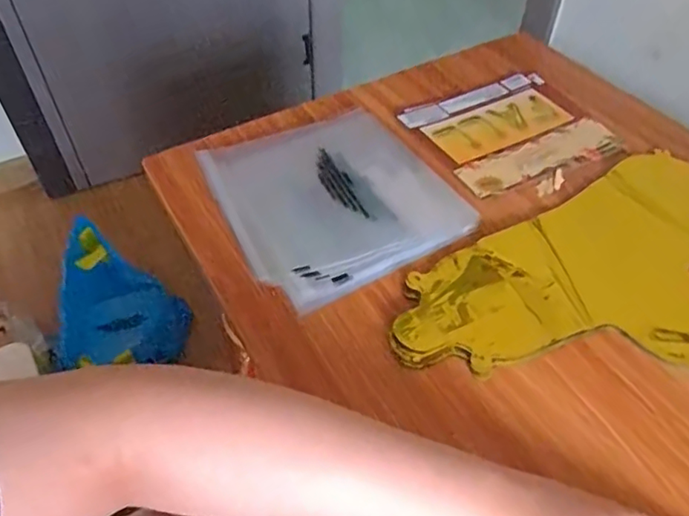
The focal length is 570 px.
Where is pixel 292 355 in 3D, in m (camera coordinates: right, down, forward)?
(-0.041, 0.078, 0.454)

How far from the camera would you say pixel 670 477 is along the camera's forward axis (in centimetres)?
39.3

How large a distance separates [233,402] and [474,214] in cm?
32.2

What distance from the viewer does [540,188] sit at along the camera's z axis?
1.914ft

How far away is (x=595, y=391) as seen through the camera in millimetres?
430

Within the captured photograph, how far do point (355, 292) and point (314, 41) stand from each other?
4.851ft

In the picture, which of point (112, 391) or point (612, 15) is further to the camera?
point (612, 15)

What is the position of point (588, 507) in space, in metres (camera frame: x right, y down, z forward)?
(0.150, 0.154, 0.353)

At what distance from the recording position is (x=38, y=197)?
1.686 m

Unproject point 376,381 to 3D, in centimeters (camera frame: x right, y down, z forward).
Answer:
(2.5, 9.6, 44.5)

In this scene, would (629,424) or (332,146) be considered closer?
(629,424)

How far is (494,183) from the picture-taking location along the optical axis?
58.2 cm

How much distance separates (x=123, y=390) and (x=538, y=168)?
1.520ft

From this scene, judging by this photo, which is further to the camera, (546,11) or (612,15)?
(612,15)

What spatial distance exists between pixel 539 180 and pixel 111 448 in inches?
18.56

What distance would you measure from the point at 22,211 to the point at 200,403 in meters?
1.622

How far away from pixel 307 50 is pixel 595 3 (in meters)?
0.940

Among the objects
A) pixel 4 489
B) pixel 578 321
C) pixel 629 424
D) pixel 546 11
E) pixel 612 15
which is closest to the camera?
pixel 4 489

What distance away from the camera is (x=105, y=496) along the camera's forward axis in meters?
0.293

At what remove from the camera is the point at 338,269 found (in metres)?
0.505

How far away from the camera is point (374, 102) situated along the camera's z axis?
65.5cm

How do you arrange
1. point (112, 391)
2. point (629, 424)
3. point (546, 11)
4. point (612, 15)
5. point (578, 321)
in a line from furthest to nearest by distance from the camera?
point (612, 15), point (546, 11), point (578, 321), point (629, 424), point (112, 391)

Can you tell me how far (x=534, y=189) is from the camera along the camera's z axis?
0.581 m
